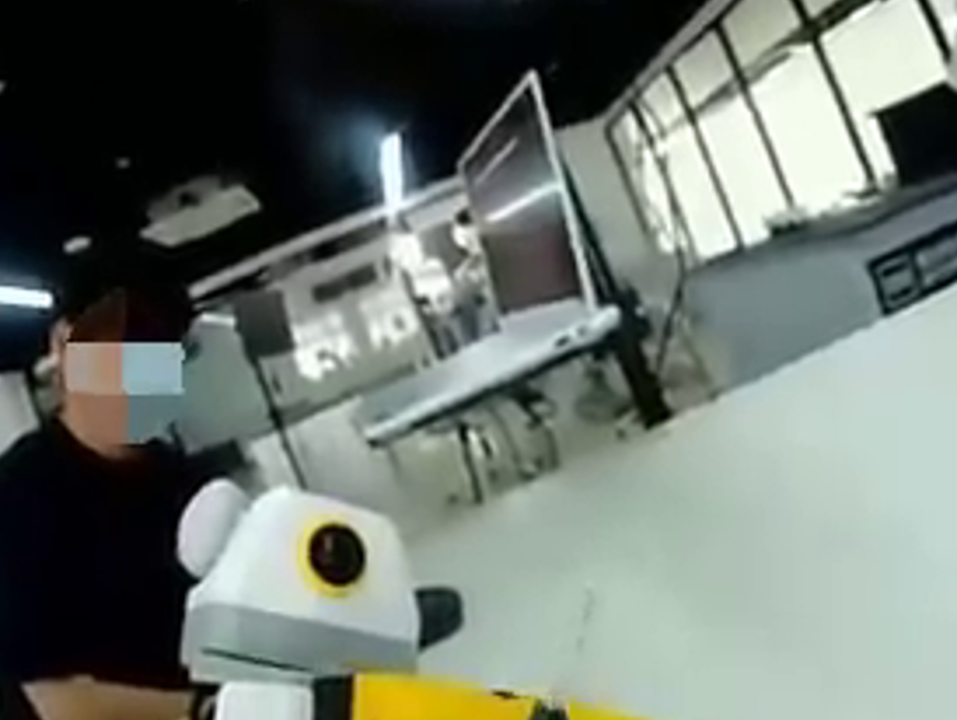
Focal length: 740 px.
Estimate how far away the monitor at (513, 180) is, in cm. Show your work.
True size ≈ 22.3 cm
Opposite edges: (496, 113), (547, 305)
Apparent size = √((547 - 496)² + (305 - 113)²) = 199 px
Depth = focal length × true size / apparent size = 740 × 22.3 / 199 = 82.9 cm
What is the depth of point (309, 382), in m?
5.13
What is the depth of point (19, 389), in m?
4.90
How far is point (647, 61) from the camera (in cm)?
539.4
